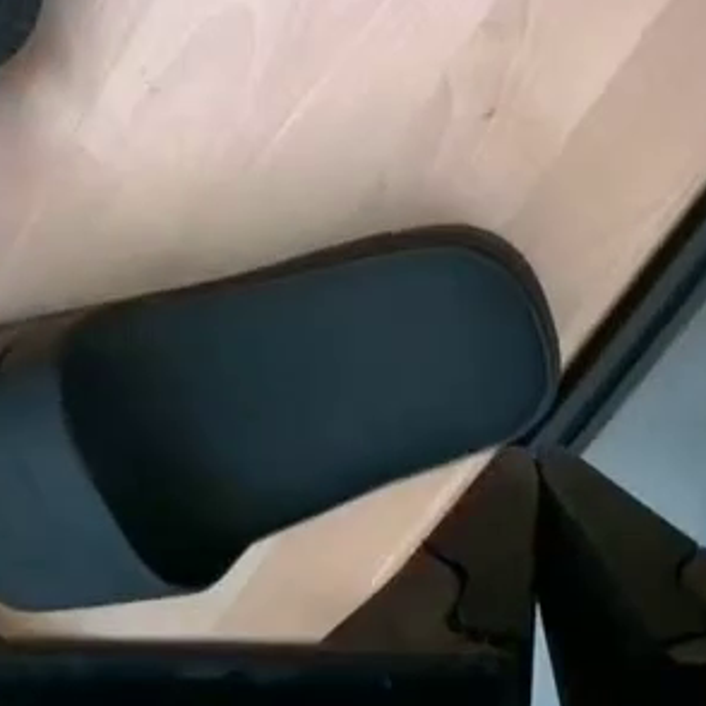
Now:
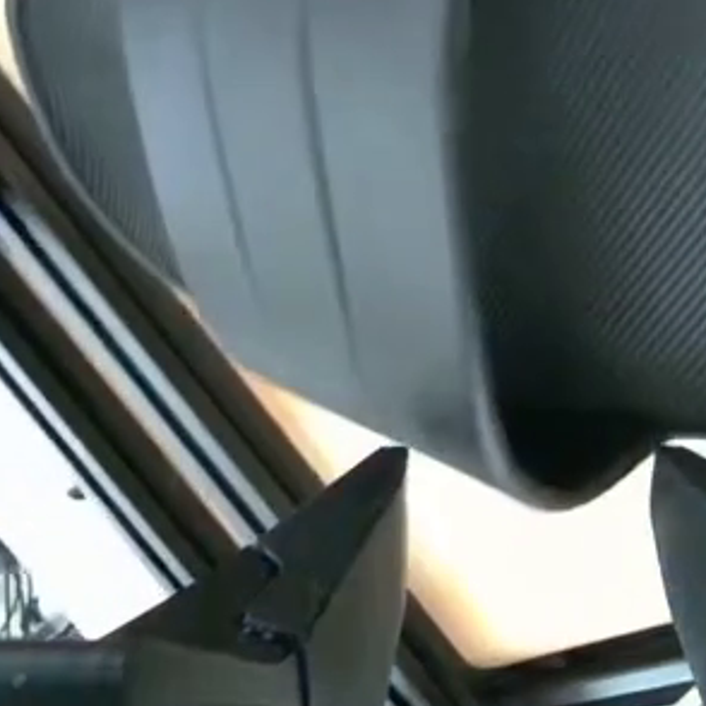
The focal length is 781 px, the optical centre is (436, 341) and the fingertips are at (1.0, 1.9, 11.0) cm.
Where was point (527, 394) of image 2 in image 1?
[166, 549]
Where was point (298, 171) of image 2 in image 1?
[19, 489]
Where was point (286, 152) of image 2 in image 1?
[12, 483]
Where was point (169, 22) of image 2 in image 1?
out of view
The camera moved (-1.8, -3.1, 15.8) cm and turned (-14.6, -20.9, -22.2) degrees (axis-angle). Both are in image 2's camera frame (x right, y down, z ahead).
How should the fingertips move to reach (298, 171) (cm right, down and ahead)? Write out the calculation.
Same point in image 1: (19, 489)
Lens distortion: too large to triangulate
Estimated depth: about 10.4 cm
Right of the camera = (x - centre x) * depth / focal length = (298 - 436) * 10.4 / 781 = -1.8 cm
Down from the camera = (y - centre y) * depth / focal length = (171 - 341) * 10.4 / 781 = -2.3 cm
Offset = (right, down, depth) - fingertips = (-1.8, -2.3, 10.4) - (1.0, 1.9, 11.0) = (-2.8, -4.2, -0.6) cm
Between the fingers? no
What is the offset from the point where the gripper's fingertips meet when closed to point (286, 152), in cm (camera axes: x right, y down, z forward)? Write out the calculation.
Same point in image 1: (12, 483)
Lens distortion: too large to triangulate
Estimated depth: about 10.4 cm
Right of the camera = (x - centre x) * depth / focal length = (286 - 436) * 10.4 / 781 = -2.0 cm
Down from the camera = (y - centre y) * depth / focal length = (152 - 341) * 10.4 / 781 = -2.5 cm
Offset = (right, down, depth) - fingertips = (-2.0, -2.5, 10.4) - (1.0, 1.9, 11.0) = (-3.0, -4.4, -0.6) cm
Between the fingers? no
